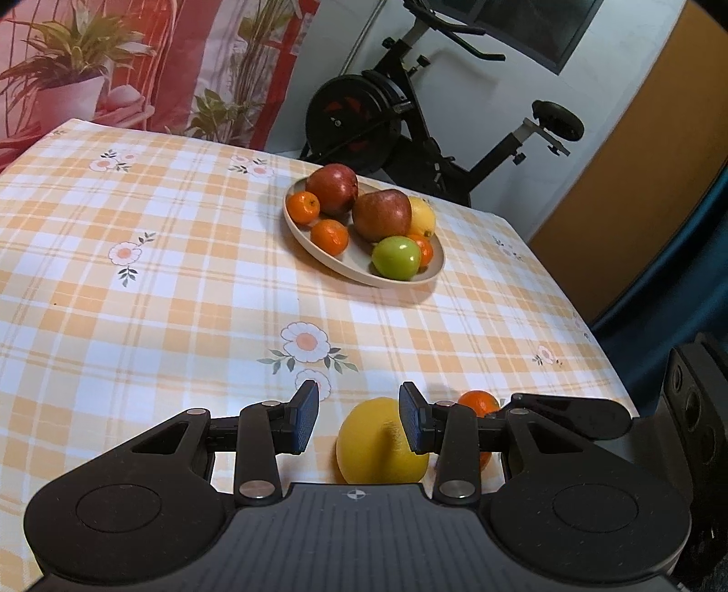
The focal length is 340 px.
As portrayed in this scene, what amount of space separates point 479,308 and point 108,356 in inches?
15.17

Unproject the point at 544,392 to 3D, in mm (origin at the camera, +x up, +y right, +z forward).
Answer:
(-97, 217, 342)

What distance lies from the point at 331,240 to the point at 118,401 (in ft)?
0.765

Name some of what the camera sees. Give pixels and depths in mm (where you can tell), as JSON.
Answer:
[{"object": "exercise bike", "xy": [410, 119], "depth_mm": 1189}, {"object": "lemon", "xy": [380, 442], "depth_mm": 165}, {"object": "beige plate", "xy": [360, 269]}]

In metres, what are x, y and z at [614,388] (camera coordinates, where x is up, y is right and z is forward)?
(-0.128, 0.416, 0.421)

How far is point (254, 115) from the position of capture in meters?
0.866

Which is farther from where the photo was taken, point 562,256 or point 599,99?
point 599,99

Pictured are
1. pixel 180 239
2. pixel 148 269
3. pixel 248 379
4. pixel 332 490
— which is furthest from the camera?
pixel 180 239

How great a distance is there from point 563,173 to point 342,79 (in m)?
1.032

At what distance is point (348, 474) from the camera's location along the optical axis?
0.169 metres

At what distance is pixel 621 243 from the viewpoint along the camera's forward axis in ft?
2.334

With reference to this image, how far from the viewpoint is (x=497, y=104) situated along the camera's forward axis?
1.199 m

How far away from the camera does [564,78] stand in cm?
97.8

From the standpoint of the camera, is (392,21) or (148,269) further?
(392,21)

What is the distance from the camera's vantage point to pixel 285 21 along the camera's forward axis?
0.663 meters

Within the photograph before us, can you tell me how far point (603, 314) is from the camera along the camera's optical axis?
819 millimetres

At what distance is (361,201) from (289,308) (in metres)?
0.146

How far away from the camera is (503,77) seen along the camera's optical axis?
1.119 m
